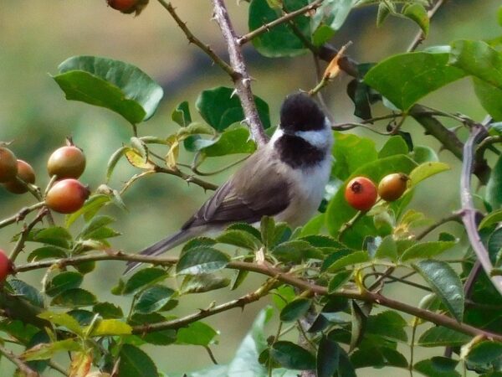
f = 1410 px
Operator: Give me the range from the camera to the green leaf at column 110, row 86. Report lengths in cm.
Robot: approx. 52.4 cm
